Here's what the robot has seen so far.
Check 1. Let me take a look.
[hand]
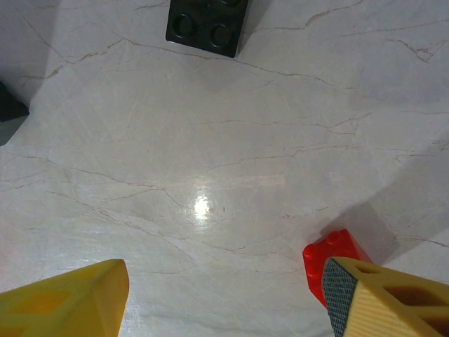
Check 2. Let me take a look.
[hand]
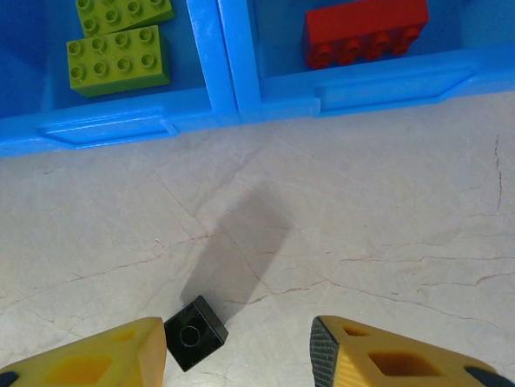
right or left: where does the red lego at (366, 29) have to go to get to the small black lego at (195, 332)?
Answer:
left
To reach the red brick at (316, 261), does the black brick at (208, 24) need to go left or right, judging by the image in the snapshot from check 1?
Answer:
right
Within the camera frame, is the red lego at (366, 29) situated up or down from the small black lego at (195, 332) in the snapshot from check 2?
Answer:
up
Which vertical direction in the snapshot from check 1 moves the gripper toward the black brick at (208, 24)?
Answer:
up
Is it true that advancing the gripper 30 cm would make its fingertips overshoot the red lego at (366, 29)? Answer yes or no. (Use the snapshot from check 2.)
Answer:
yes
